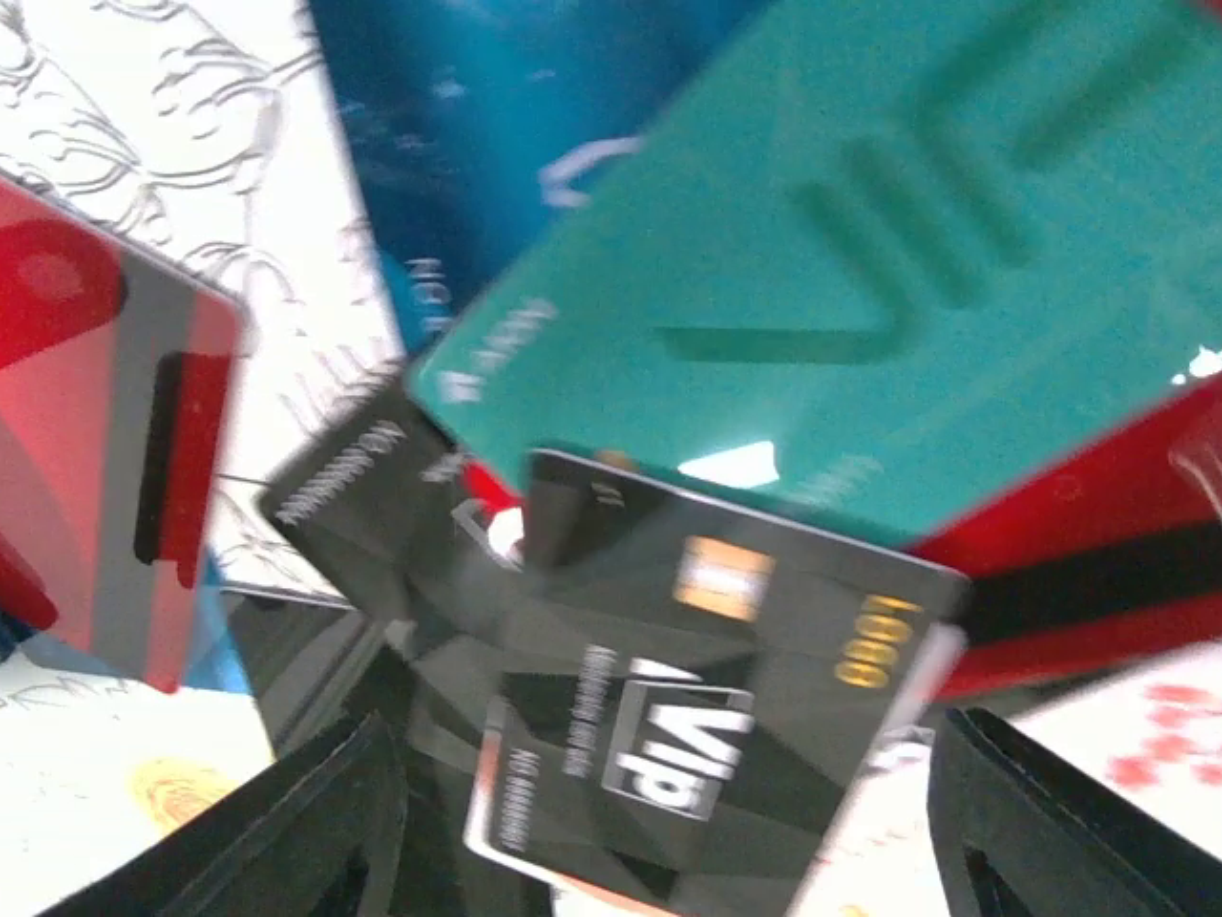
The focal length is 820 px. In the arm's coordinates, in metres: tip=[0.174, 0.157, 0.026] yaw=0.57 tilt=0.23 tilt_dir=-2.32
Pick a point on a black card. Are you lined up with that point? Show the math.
Black card: pixel (705, 669)
Going straight down, the gripper lands at: (707, 645)
Error right in the image ~ 0.000 m
Error up in the image ~ -0.004 m
Image right, in the arm's axes = (cos(yaw), sin(yaw)) = (cos(0.57), sin(0.57)) = (0.842, 0.540)
Image up, in the arm's axes = (-sin(yaw), cos(yaw)) = (-0.540, 0.842)
Move = error right * image right + error up * image up = 0.000 * (0.842, 0.540) + (-0.004) * (-0.540, 0.842) = (0.002, -0.003) m
Target = tip + move = (0.174, 0.157) + (0.002, -0.003) = (0.176, 0.154) m
Distance to move = sqrt(0.002**2 + (-0.003)**2) = 0.004 m
Lined up (within 0.02 m)? 0.004 < 0.02, so yes
